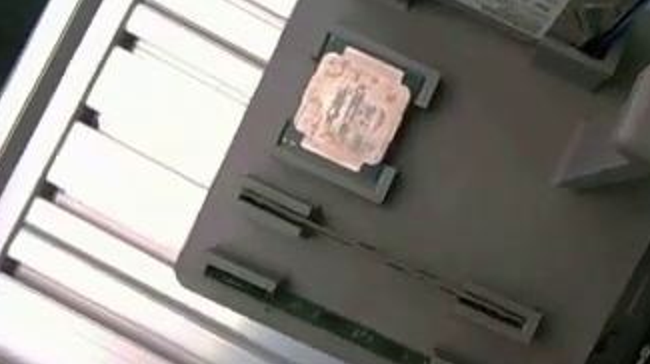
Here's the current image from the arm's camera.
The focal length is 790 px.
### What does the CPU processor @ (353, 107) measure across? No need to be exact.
4 cm

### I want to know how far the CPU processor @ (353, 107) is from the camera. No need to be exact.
35 cm

